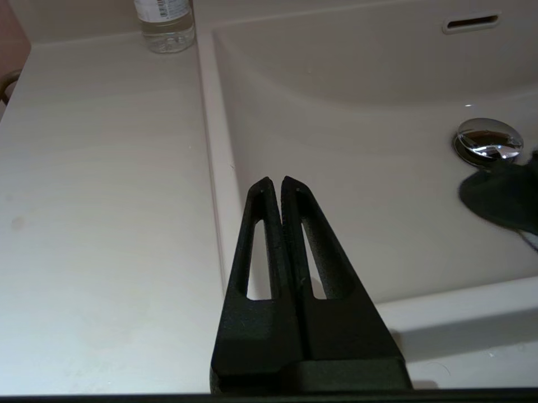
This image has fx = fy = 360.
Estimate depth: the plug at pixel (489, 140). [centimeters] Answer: 40.6 cm
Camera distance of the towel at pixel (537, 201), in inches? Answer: 13.4 in
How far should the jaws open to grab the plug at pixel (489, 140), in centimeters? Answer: 7.4 cm
